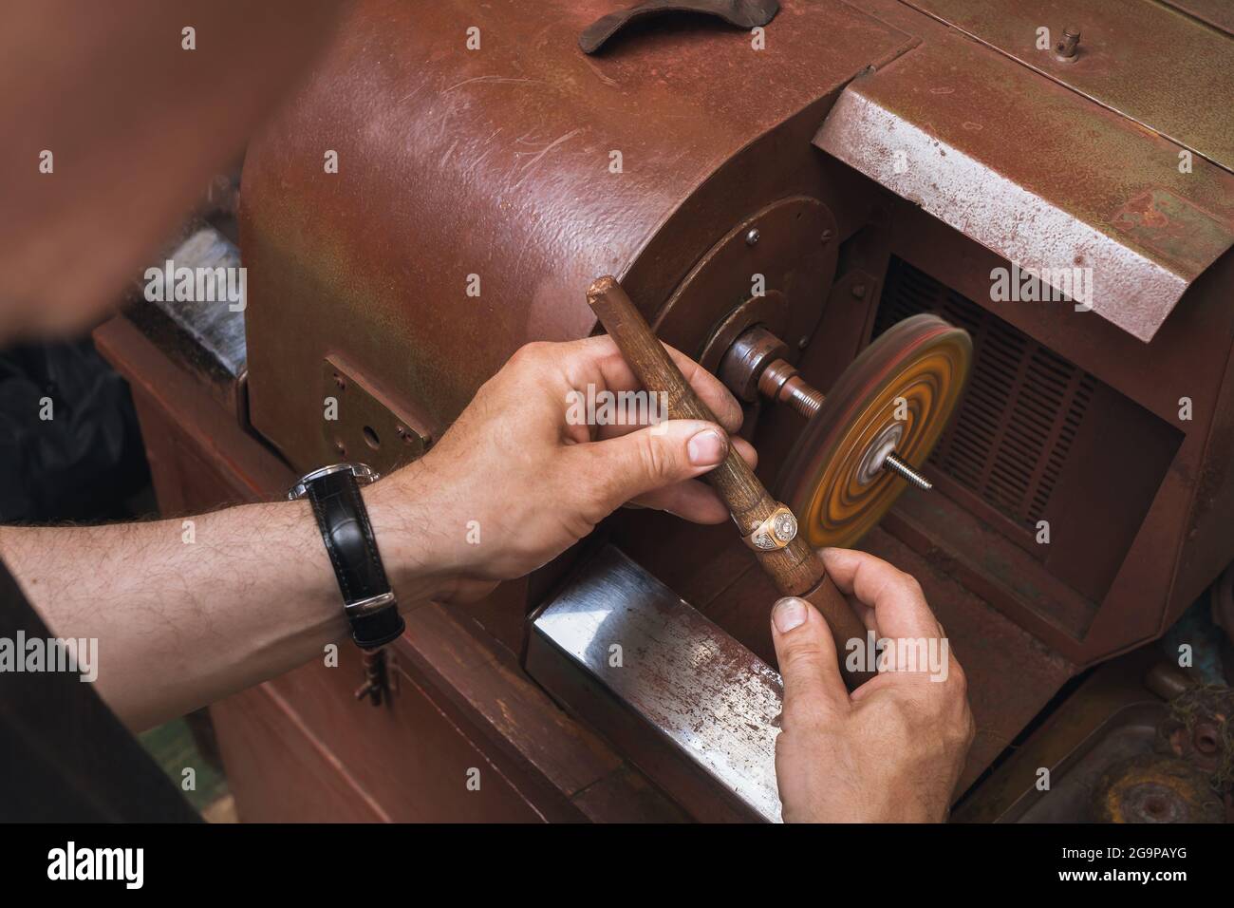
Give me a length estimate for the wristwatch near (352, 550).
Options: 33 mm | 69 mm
69 mm
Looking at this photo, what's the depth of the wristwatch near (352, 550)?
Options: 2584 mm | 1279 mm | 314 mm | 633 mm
633 mm
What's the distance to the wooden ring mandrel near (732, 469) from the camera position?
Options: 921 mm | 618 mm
618 mm
